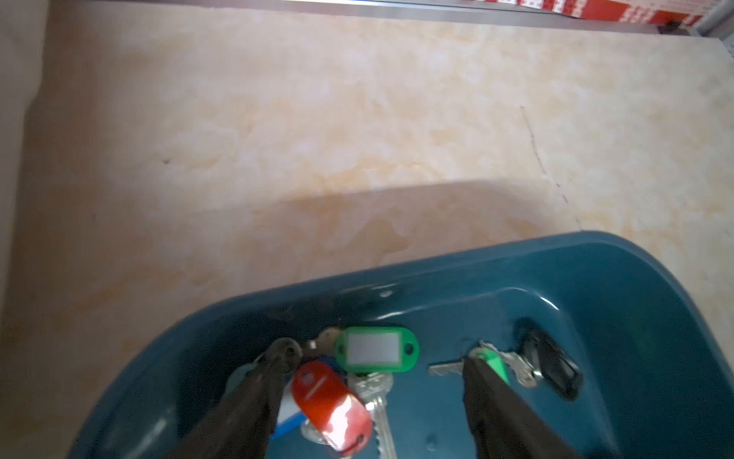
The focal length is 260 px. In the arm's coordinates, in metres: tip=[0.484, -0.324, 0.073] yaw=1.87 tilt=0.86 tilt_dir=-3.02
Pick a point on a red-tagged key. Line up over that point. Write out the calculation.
Red-tagged key: at (332, 404)
Where the gripper would land: (353, 360)
Gap right in the image ≈ -0.011 m
Gap up in the image ≈ -0.019 m
Image right, in the arm's axes = (cos(yaw), sin(yaw)) = (cos(1.87), sin(1.87)) = (-0.295, 0.956)
Image up, in the arm's axes = (-sin(yaw), cos(yaw)) = (-0.956, -0.295)
Move = gap right × image right + gap up × image up = -0.011 × (-0.295, 0.956) + (-0.019) × (-0.956, -0.295) = (0.021, -0.005) m
Target = tip + move = (0.484, -0.324) + (0.021, -0.005) = (0.505, -0.329) m
Distance to move = √(0.021² + (-0.005)²) = 0.022 m
Already lined up (within 0.02 m)? 0.022 ≥ 0.02, so no
